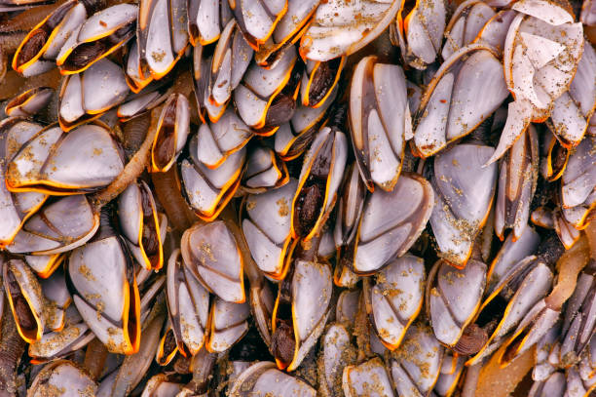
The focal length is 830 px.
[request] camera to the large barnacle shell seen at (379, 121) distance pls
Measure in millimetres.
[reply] Around 242 mm.
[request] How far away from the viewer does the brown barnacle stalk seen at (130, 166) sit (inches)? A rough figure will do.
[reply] It's 10 in away.
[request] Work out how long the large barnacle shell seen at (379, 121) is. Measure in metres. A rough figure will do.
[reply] It's 0.04 m long.
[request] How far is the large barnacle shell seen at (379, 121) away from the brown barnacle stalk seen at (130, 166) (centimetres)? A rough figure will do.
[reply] Approximately 8 cm.
